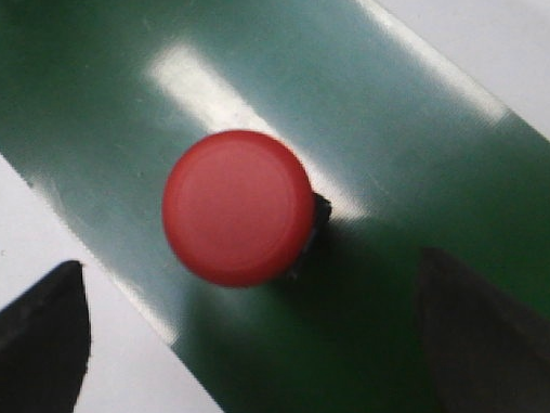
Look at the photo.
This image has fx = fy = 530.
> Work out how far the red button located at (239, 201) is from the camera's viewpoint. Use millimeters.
133 millimeters
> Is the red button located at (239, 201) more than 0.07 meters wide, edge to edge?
Nope
